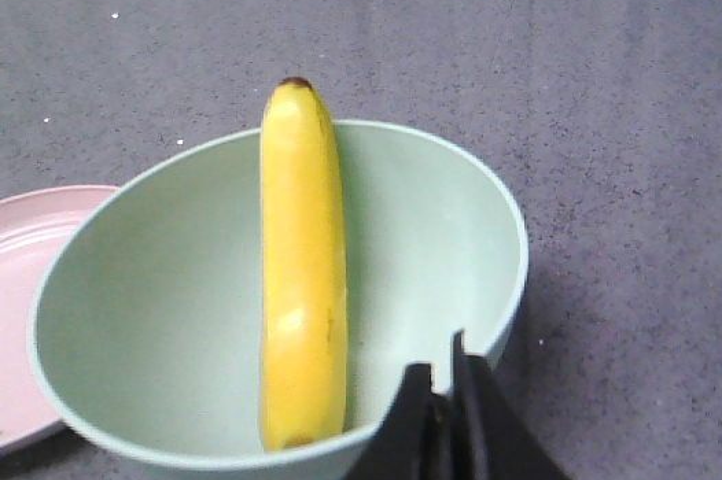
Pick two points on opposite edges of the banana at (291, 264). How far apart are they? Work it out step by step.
True size ≈ 3.8 cm
Opposite edges: (262, 264), (345, 264)
Apparent size = 345 - 262 = 83 px
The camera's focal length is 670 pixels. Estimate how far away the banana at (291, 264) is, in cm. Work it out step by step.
Distance from the camera = focal length * true size / apparent size = 670 * 3.8 / 83 = 30.7 cm
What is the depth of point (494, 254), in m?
0.305
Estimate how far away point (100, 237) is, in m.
0.311
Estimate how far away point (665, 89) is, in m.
0.537
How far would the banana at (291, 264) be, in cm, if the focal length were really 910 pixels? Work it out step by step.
Distance from the camera = focal length * true size / apparent size = 910 * 3.8 / 83 = 41.7 cm
